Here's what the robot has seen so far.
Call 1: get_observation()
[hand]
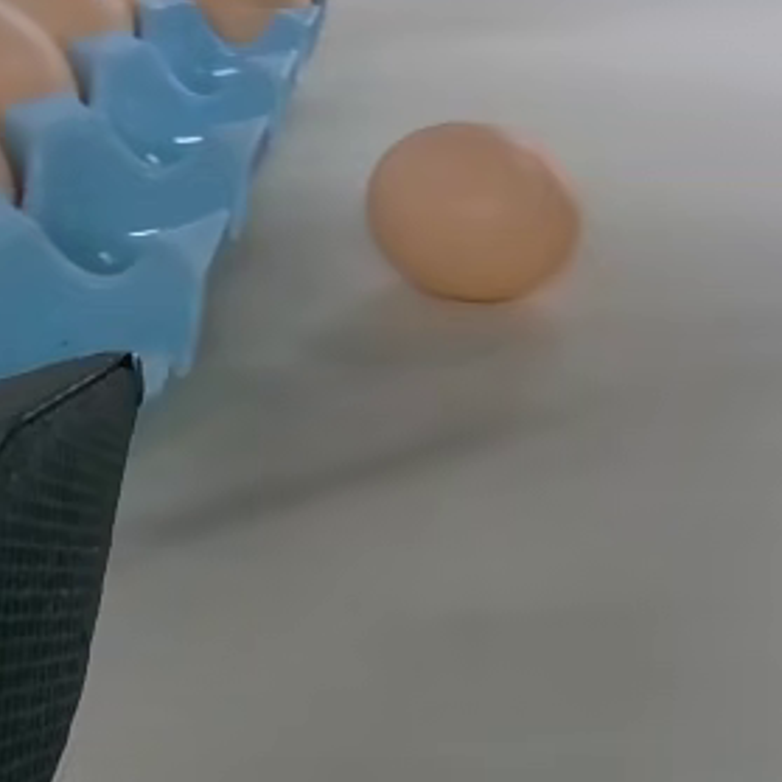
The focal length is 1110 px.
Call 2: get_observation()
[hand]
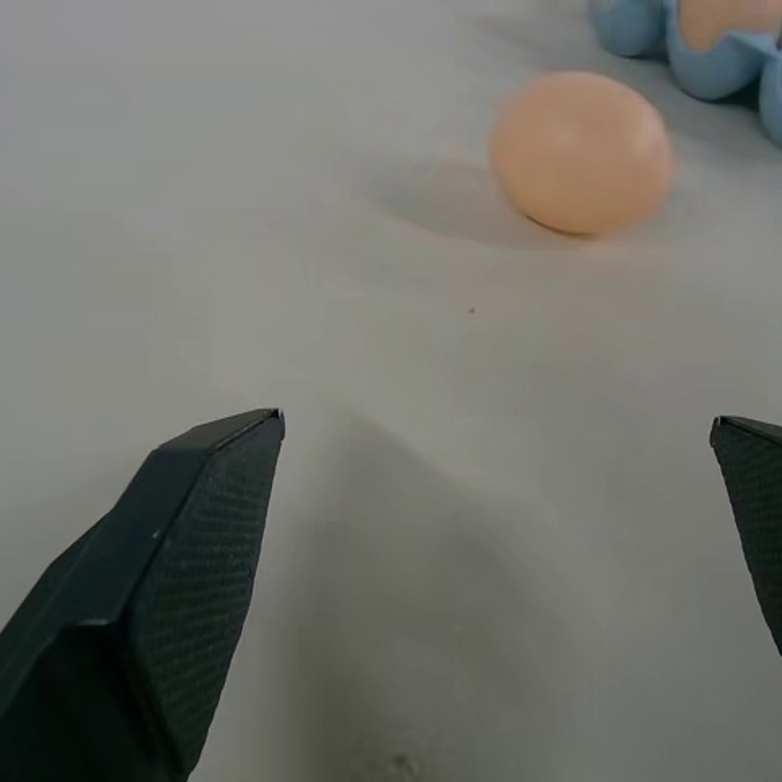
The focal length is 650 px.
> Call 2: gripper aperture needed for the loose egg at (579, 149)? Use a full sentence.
To grasp the loose egg at (579, 149), the gripper must open about 5.0 cm.
